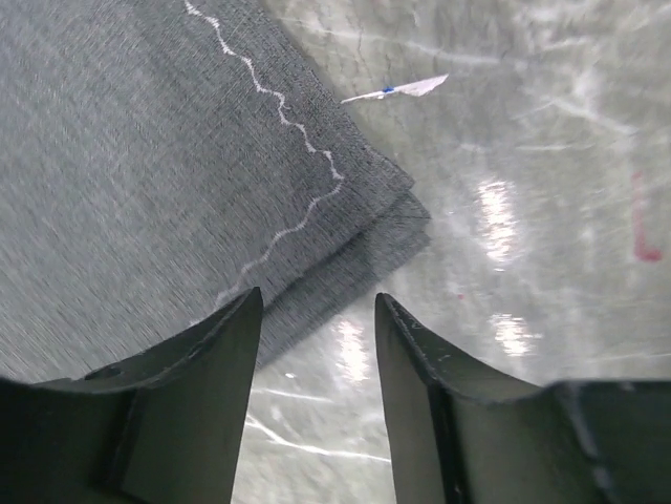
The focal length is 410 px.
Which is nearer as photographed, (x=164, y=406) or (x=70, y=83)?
(x=164, y=406)

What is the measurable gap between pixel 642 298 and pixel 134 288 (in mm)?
246

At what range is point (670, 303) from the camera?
0.184m

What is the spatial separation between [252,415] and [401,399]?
150mm

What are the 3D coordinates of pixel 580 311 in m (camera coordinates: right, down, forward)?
(0.115, 0.026, 0.189)

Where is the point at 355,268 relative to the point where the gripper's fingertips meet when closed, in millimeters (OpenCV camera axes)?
(16, -11, 46)

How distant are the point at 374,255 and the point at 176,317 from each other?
4.25 inches

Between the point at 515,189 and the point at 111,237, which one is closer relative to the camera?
the point at 515,189

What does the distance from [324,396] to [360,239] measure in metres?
0.084

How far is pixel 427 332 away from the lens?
0.347 ft

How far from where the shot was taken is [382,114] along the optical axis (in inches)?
7.19

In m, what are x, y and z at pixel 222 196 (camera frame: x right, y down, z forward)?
(-0.053, -0.028, 0.196)

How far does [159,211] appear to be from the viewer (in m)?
0.201

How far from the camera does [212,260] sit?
0.204m

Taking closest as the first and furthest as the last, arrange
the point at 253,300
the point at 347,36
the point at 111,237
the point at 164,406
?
the point at 164,406
the point at 253,300
the point at 347,36
the point at 111,237

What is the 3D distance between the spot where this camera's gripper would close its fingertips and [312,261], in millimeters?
50

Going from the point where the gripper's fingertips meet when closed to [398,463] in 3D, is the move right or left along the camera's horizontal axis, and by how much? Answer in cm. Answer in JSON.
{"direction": "right", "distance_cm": 2.1}

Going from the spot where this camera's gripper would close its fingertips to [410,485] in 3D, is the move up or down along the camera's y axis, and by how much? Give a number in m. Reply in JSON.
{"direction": "down", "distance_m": 0.029}

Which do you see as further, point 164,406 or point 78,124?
point 78,124

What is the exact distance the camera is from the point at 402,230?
0.189 m

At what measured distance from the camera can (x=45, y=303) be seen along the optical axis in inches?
8.73

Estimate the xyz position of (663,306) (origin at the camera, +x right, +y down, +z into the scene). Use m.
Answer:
(0.150, 0.023, 0.185)

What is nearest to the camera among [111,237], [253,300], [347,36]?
[253,300]

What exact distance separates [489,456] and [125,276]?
0.678 ft

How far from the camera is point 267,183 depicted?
0.194m

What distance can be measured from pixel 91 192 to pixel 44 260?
49mm

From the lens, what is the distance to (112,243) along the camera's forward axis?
8.22 inches
